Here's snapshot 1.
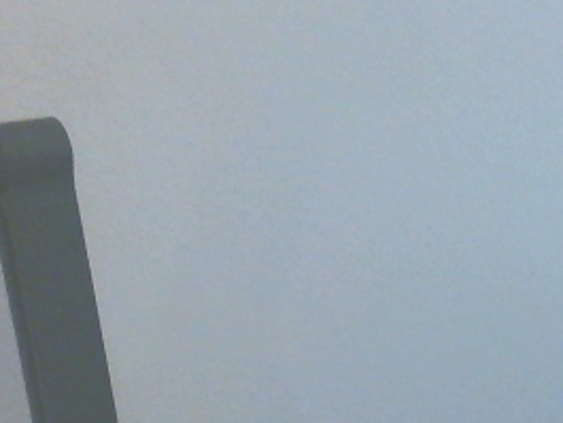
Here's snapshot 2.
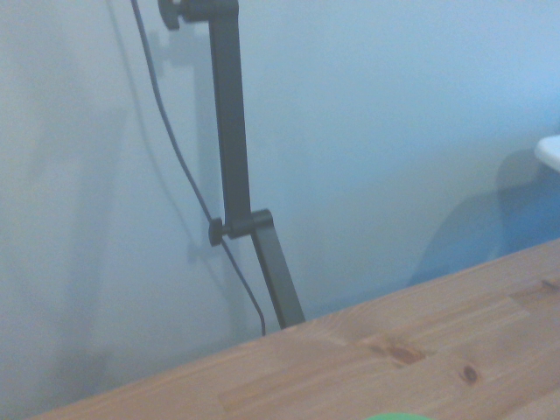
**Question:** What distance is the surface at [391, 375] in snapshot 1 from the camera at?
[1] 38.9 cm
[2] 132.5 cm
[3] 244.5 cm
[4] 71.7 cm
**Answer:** [4] 71.7 cm

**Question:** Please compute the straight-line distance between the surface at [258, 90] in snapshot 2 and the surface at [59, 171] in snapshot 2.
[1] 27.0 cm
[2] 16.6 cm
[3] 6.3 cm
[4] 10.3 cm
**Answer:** [1] 27.0 cm

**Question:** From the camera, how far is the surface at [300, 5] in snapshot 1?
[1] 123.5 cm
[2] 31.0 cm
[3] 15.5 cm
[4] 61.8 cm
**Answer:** [4] 61.8 cm

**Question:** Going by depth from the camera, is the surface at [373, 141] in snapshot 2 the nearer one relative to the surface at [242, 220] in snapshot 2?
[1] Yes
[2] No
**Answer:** [2] No

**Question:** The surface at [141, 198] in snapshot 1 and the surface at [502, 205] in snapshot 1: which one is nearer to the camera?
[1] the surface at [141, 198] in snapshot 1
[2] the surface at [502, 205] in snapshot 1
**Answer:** [1] the surface at [141, 198] in snapshot 1

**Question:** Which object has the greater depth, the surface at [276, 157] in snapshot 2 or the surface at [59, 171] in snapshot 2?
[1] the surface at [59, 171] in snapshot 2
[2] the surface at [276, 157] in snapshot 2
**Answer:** [2] the surface at [276, 157] in snapshot 2

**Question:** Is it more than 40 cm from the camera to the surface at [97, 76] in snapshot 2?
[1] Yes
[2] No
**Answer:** [1] Yes

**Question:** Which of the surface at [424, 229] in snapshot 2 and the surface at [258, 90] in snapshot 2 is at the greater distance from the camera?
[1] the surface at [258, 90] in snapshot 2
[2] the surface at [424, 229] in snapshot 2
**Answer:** [2] the surface at [424, 229] in snapshot 2

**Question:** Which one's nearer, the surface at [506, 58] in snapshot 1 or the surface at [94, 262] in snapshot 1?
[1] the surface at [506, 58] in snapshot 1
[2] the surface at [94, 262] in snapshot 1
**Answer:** [2] the surface at [94, 262] in snapshot 1

